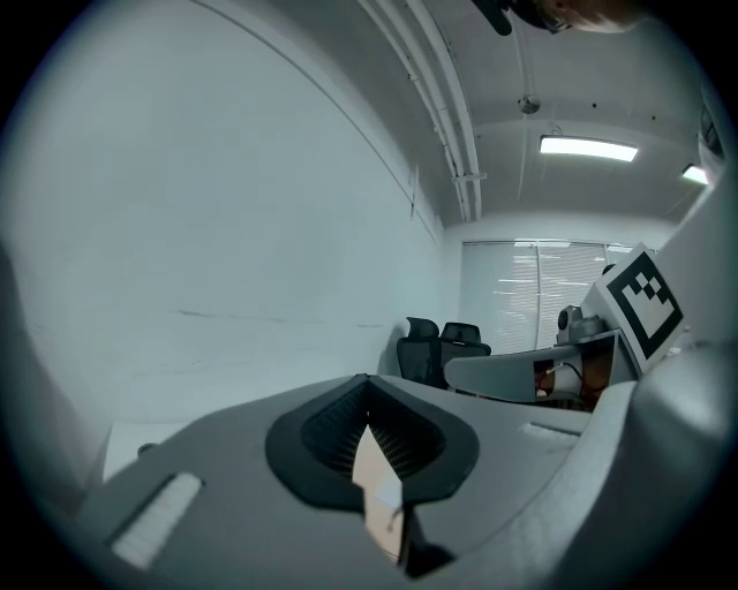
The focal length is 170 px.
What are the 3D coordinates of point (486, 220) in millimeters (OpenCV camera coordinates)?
(1775, -1080, 2248)

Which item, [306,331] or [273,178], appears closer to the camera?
[273,178]

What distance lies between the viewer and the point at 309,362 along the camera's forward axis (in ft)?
2.140

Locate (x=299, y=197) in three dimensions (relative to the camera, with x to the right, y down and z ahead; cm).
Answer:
(-25.8, -34.7, 57.1)

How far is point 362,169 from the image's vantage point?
858mm

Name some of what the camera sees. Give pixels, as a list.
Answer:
- case (374, 474)

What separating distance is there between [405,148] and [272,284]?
1757 mm

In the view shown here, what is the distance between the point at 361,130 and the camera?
81.4 centimetres

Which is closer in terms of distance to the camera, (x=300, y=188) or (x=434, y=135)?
(x=300, y=188)

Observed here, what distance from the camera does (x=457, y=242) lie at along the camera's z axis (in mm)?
2452

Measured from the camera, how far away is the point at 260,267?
484 mm

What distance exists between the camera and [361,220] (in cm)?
88.4

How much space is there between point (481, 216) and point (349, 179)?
2445mm

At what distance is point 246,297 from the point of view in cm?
45.3

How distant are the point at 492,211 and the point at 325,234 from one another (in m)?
2.757

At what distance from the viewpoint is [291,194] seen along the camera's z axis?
542 millimetres

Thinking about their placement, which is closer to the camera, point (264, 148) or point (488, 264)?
point (264, 148)

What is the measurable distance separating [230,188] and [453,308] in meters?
2.551
